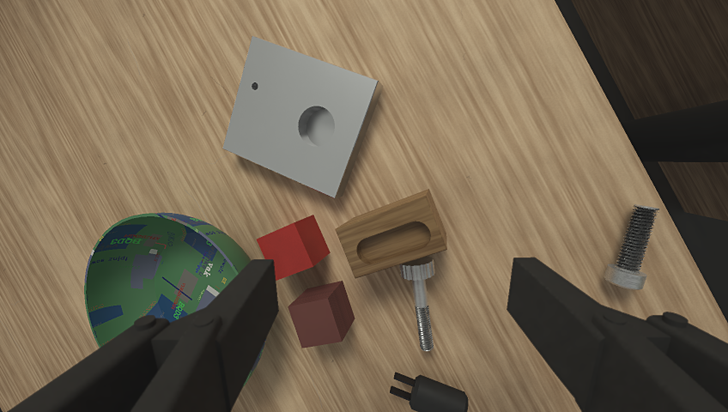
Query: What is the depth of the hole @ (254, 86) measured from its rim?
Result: 0.005 m
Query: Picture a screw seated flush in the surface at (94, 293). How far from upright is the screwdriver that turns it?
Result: 85°
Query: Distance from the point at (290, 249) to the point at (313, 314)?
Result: 0.050 m
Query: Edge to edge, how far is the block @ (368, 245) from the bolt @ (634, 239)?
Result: 0.098 m
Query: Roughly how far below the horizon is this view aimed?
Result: 73°
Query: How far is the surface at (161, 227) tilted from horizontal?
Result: 53°
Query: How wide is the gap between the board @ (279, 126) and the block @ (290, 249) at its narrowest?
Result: 0.023 m
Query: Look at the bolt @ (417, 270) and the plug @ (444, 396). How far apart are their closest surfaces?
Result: 0.026 m
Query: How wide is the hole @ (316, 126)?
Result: 0.028 m
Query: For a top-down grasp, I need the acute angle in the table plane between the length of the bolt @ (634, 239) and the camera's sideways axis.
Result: 82°
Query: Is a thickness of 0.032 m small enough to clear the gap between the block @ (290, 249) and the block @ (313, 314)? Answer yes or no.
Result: no
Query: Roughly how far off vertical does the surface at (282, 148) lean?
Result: 90°
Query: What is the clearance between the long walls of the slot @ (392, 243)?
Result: 0.017 m
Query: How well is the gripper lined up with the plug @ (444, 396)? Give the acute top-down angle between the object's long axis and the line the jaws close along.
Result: 14°
